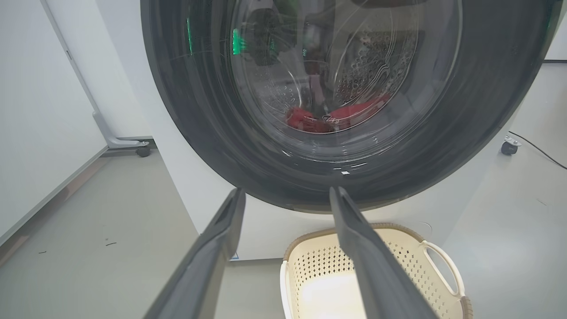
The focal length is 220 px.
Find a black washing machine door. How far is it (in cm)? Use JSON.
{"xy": [199, 111], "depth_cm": 27.8}
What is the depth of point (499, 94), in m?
0.254
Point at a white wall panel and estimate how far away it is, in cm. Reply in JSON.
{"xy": [40, 111], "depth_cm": 71.1}
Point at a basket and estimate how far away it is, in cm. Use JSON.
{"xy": [398, 227], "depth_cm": 42.2}
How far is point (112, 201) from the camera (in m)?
0.725
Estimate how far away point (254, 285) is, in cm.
47.3
